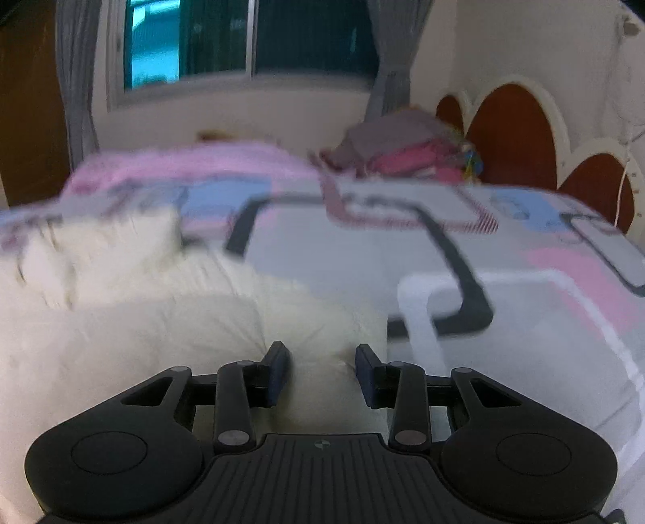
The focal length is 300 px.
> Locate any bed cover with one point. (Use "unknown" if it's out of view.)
x=504, y=323
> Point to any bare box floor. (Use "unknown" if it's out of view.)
unknown
